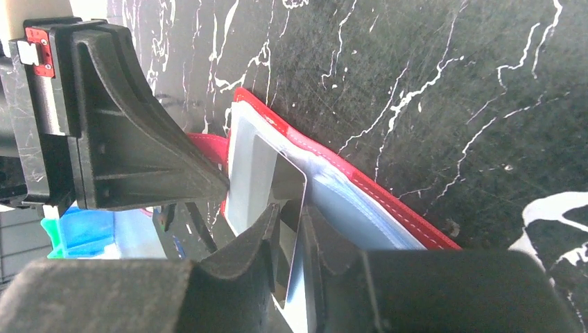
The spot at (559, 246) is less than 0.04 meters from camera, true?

no

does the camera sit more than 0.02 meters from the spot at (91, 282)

yes

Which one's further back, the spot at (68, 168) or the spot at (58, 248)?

spot at (58, 248)

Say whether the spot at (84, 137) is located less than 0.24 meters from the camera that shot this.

yes

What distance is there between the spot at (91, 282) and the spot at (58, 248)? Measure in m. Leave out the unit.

0.917

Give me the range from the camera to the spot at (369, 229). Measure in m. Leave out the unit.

0.122

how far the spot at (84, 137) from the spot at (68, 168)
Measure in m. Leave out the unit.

0.025

